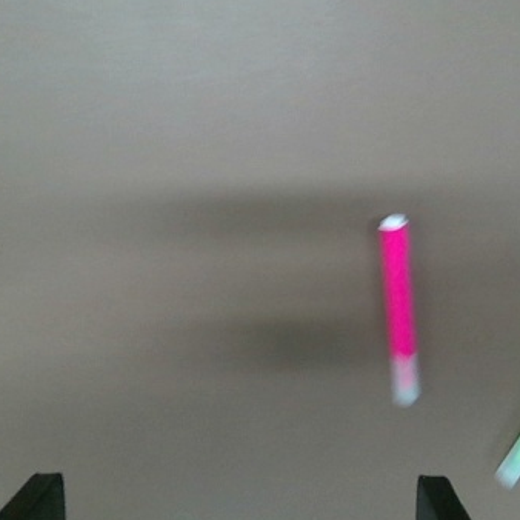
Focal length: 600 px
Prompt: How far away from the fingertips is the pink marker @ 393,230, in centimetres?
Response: 24.6 cm

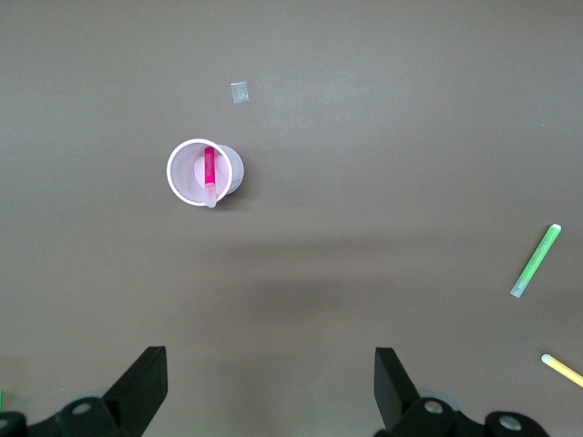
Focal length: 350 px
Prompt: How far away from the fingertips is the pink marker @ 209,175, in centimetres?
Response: 38.1 cm

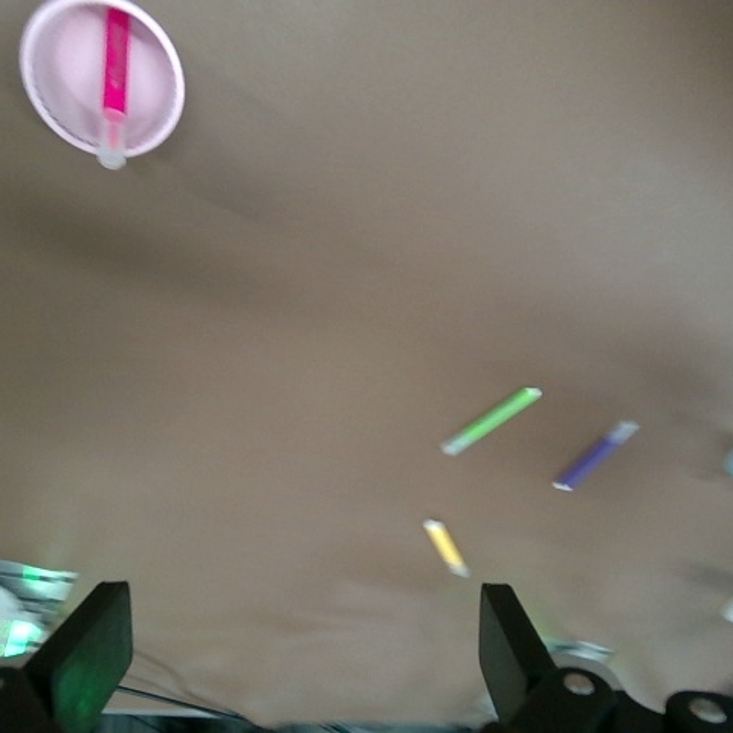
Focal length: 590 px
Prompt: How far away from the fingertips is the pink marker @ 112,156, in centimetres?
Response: 31.8 cm

